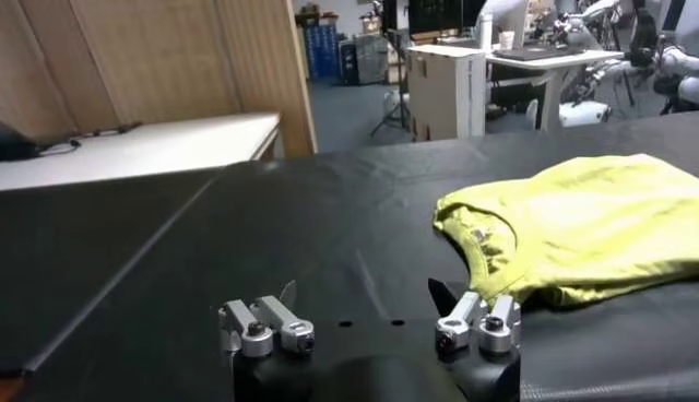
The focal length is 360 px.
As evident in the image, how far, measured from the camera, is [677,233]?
0.36m

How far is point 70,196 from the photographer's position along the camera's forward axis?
2.422ft

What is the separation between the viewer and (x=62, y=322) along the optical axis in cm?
38.2

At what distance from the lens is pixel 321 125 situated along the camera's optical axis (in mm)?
4193

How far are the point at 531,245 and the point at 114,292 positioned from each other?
470mm

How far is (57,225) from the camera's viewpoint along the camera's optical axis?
61.6cm

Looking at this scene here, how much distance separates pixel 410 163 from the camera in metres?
0.67

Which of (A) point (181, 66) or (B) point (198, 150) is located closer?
(B) point (198, 150)

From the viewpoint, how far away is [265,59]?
127.2 centimetres

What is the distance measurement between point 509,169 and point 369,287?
0.36 metres

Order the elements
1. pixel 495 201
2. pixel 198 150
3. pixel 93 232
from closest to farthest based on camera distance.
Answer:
1. pixel 495 201
2. pixel 93 232
3. pixel 198 150

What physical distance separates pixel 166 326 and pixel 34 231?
17.22 inches

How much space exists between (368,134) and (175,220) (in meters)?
3.21

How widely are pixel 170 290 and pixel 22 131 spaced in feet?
5.90

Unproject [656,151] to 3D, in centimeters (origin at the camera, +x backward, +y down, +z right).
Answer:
(-58.9, -8.4, 50.8)

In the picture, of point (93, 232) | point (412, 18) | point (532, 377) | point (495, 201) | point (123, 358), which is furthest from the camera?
point (412, 18)

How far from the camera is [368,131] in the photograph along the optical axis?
373.8 centimetres

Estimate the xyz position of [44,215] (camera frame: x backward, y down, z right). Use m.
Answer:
(-0.664, 0.025, -0.572)

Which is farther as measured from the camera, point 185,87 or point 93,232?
point 185,87

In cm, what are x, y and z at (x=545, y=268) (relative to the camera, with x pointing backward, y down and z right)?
(-32.7, 6.0, 17.9)

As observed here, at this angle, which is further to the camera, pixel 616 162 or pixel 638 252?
pixel 616 162

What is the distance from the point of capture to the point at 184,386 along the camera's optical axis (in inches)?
11.69

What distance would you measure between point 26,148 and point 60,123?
826mm
